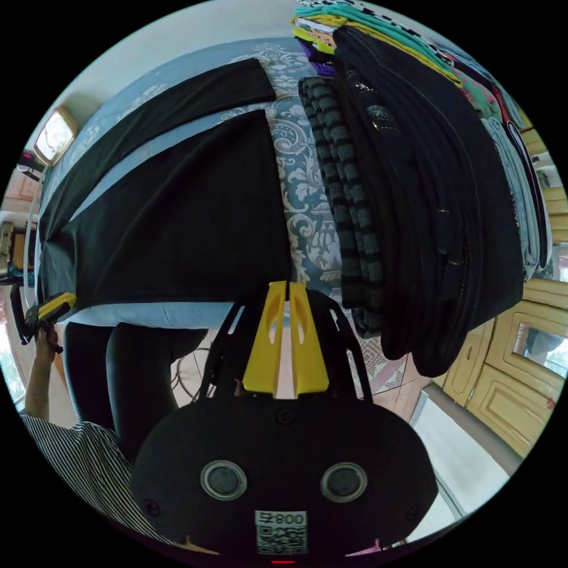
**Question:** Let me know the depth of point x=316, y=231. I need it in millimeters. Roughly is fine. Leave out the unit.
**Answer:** 275

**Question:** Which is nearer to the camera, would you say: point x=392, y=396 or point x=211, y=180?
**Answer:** point x=211, y=180

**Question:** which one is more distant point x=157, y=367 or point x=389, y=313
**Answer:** point x=157, y=367

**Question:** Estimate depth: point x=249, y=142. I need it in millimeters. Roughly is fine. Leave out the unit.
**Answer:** 250

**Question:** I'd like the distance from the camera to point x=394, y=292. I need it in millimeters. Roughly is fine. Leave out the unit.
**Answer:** 180

